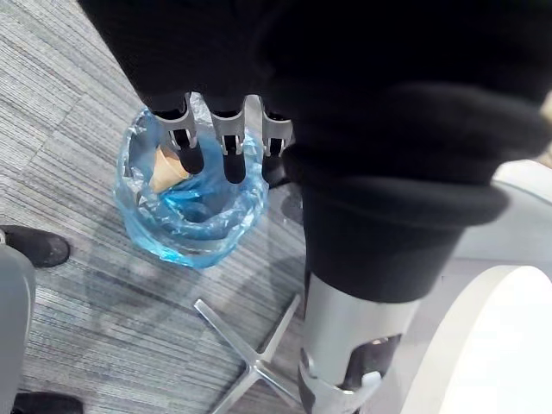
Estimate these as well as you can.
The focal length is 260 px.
Q1. which is deeper the surface at [129, 203] or the surface at [134, 50]
(A) the surface at [129, 203]
(B) the surface at [134, 50]
A1. (A) the surface at [129, 203]

Q2. From the camera's viewpoint, is the surface at [236, 55] closer in than the surface at [248, 273]?
(A) Yes
(B) No
A2. (A) Yes

Q3. Looking at this photo, what's the depth of the surface at [192, 308]?
(A) 92cm
(B) 41cm
(C) 61cm
(D) 138cm
A3. (C) 61cm

Q4. the surface at [83, 297] vs the surface at [395, 260], which is further away
(A) the surface at [395, 260]
(B) the surface at [83, 297]
A4. (B) the surface at [83, 297]

Q5. Estimate the true distance between the surface at [248, 273] and the surface at [83, 297].
(A) 19cm
(B) 35cm
A5. (B) 35cm

